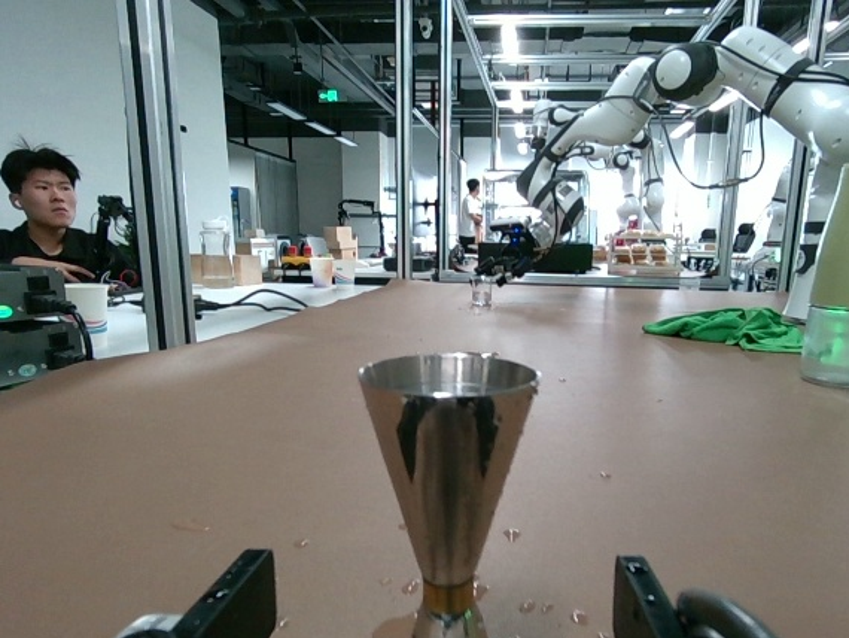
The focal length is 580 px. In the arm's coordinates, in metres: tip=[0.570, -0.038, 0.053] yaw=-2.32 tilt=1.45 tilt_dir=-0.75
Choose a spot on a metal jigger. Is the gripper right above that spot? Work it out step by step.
Metal jigger: pixel (449, 413)
Going straight down, the gripper lands at: (445, 613)
Gap right in the picture ≈ 0.003 m
Gap up in the picture ≈ -0.021 m (measured in the arm's xy plane; from this camera angle, the point appears above the landing spot)
Picture right, in the arm's axes = (cos(yaw), sin(yaw)) = (cos(-2.32), sin(-2.32)) = (-0.681, -0.732)
Picture up, in the arm's axes = (-sin(yaw), cos(yaw)) = (0.732, -0.681)
Move = gap right * picture right + gap up * picture up = 0.003 * (-0.681, -0.732) + (-0.021) * (0.732, -0.681) = (-0.017, 0.012) m
Goal = tip + move = (0.570, -0.038) + (-0.017, 0.012) = (0.553, -0.026) m
Distance to move = sqrt((-0.017)^2 + 0.012^2) = 0.021 m
Lined up (within 0.02 m)? 0.021 >= 0.02, so no
